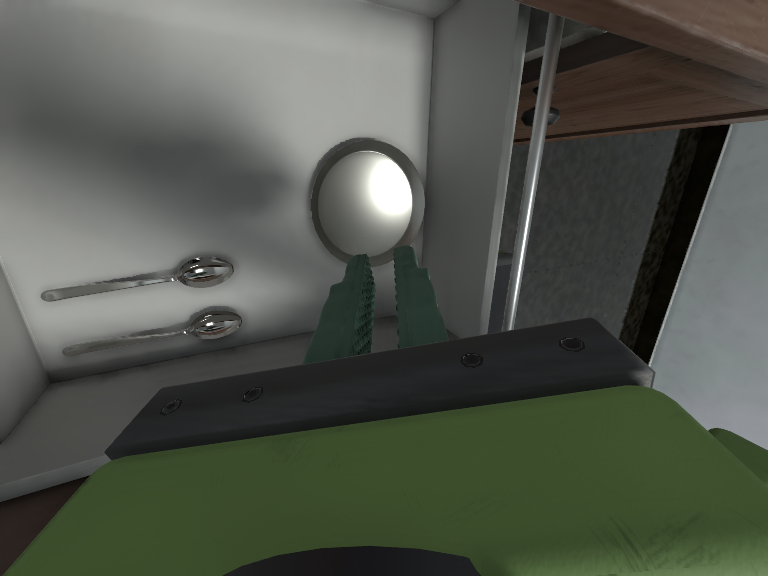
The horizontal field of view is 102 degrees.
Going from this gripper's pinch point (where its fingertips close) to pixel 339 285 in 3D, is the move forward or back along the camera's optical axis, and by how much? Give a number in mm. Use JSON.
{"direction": "back", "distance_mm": 40}

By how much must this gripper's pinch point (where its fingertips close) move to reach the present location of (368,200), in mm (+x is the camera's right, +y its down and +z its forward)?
(-17, -84, 155)

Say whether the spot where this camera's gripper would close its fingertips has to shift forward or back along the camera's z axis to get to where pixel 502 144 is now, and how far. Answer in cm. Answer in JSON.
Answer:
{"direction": "forward", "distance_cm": 7.5}

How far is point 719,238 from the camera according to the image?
1.627m

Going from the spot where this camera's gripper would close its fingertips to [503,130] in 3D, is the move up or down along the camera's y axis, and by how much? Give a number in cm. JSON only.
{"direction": "up", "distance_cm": 11.8}

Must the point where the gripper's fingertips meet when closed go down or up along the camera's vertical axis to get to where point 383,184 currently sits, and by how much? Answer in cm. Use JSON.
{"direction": "up", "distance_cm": 10.2}

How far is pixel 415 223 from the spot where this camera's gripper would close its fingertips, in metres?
0.198

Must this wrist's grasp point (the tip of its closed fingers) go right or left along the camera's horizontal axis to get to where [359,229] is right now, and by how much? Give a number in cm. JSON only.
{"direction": "left", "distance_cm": 2.7}

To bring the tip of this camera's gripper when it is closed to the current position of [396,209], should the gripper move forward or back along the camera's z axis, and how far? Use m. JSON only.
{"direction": "forward", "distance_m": 0.173}

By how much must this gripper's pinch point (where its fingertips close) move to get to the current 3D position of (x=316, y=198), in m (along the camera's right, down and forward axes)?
(-0.068, -0.078, 0.128)

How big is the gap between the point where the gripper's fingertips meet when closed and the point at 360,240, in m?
0.173

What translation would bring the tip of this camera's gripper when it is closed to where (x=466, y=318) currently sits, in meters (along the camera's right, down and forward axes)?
(0.088, 0.044, 0.149)

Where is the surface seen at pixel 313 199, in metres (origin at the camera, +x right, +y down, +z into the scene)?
(-0.069, -0.087, 0.307)

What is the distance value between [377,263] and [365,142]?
0.127 m

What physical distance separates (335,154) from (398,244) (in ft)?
0.400

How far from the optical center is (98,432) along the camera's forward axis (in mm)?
218

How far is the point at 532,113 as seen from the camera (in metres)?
0.294

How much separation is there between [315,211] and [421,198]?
4.84 inches

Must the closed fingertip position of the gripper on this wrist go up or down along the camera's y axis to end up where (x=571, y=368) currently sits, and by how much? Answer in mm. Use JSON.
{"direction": "down", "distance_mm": 27}

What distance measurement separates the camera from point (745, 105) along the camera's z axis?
0.396 m
